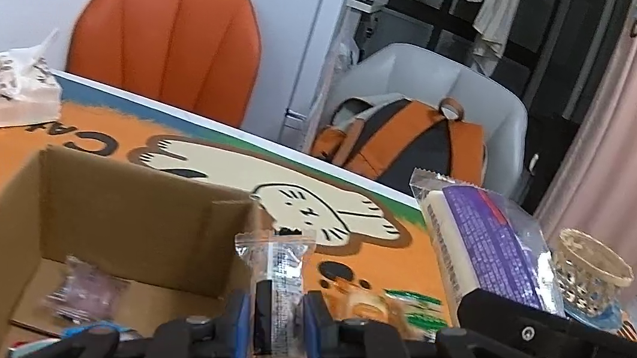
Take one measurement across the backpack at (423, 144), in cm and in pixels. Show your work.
Actual size ≈ 36.2 cm
Edge pixels: (315, 138), (484, 148)
Size in the image = √((484 − 315)² + (148 − 138)²) = 169 px
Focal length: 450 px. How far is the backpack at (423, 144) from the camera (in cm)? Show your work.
Depth = focal length × actual size ÷ size in the image = 450 × 36.2 ÷ 169 = 96.4 cm
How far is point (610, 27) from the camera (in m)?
1.863
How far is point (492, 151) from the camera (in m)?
0.892
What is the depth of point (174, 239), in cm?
31.1
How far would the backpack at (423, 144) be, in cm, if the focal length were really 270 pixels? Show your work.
Depth = focal length × actual size ÷ size in the image = 270 × 36.2 ÷ 169 = 57.8 cm
